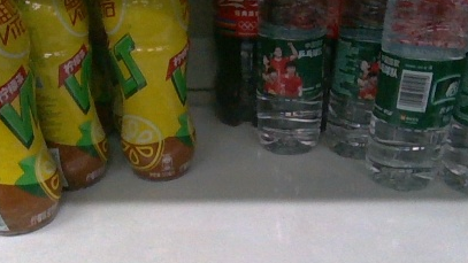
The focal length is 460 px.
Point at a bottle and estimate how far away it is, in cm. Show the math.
Position in the image: (430, 13)
Edges: (382, 37), (465, 52)
Span in the image = √((465 − 382)² + (52 − 37)²) = 84 px
True span ≈ 6.1 cm
Depth = focal length × true span / span in the image = 460 × 6.1 / 84 = 33.4 cm
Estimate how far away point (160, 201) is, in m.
0.387
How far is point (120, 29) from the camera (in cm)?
33.7
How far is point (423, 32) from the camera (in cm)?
33.8
